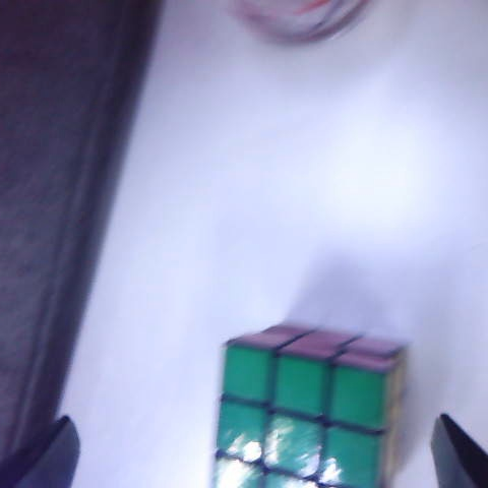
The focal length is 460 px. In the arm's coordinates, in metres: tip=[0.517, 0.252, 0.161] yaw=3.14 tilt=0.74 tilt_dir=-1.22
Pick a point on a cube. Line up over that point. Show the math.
Cube: pixel (312, 412)
Spot straight below the gripper: (327, 379)
Error right in the picture ≈ -0.006 m
Error up in the picture ≈ -0.011 m
Picture right, in the arm's axes = (cos(yaw), sin(yaw)) = (cos(3.14), sin(3.14)) = (-1.000, 0.002)
Picture up, in the arm's axes = (-sin(yaw), cos(yaw)) = (-0.002, -1.000)
Move = error right × picture right + error up × picture up = -0.006 × (-1.000, 0.002) + (-0.011) × (-0.002, -1.000) = (0.006, 0.011) m
New position = tip + move = (0.517, 0.252) + (0.006, 0.011) = (0.523, 0.263) m
Length of the move = √(0.006² + 0.011²) = 0.013 m
Lined up to begin with (within 0.02 m)? 0.013 < 0.02, so yes
